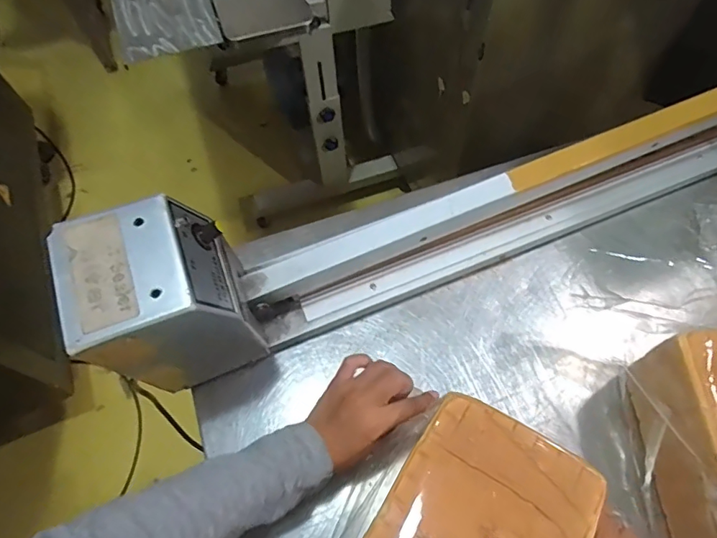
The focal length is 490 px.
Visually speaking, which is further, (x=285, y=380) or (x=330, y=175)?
(x=330, y=175)

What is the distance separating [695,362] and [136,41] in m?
0.90

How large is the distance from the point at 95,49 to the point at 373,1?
1.44 m

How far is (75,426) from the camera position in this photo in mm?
1405

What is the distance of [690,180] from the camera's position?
24.07 inches

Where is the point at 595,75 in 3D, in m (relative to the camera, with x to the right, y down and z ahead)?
(0.595, -0.484, 1.197)

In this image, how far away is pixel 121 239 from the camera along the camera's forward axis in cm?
38.4

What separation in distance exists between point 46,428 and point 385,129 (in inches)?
49.55

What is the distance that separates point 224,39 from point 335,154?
59.5cm

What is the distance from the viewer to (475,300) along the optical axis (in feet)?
1.87

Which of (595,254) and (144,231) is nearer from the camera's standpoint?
(144,231)

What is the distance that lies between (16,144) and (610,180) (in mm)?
1521

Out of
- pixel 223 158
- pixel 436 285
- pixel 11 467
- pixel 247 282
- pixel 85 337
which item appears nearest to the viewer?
pixel 85 337

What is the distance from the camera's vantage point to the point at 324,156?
1378 millimetres

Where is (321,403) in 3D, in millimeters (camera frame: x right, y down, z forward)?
(-32, 123, 451)

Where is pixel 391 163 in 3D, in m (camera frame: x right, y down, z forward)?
(0.111, -0.342, 1.598)

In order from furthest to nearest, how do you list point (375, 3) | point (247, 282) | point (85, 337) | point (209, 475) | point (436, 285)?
point (375, 3) > point (436, 285) > point (247, 282) > point (209, 475) > point (85, 337)

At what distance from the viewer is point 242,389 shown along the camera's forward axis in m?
0.54

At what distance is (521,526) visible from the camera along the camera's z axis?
347 mm

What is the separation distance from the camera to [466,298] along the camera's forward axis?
57.1 centimetres

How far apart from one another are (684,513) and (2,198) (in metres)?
1.56

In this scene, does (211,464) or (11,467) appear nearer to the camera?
(211,464)

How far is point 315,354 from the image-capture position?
1.817 ft
